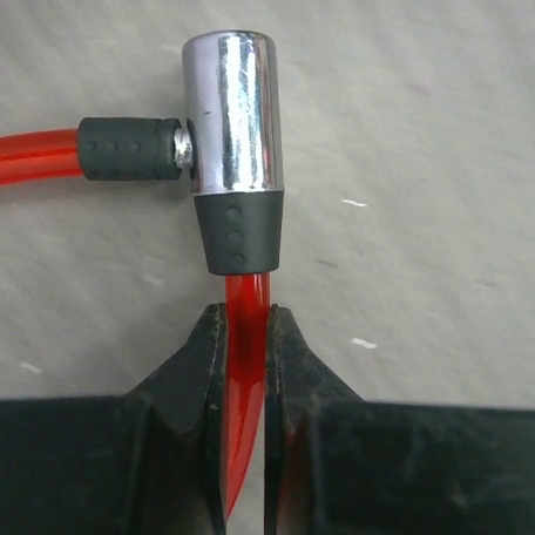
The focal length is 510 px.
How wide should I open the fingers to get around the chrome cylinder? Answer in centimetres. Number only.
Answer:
2.2
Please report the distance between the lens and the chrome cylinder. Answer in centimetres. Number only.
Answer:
12.1
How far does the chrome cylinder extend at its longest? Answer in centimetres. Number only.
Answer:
3.8
